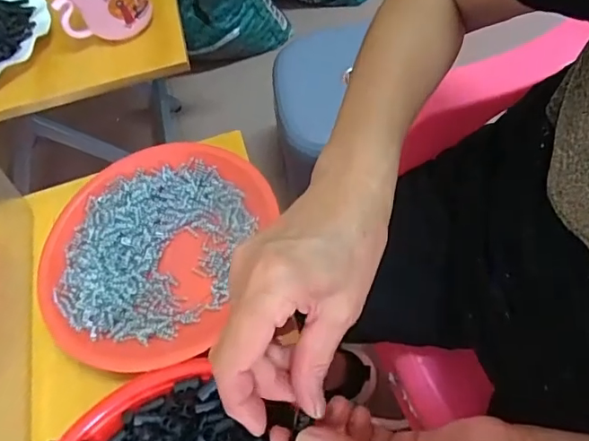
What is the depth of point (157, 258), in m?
0.42
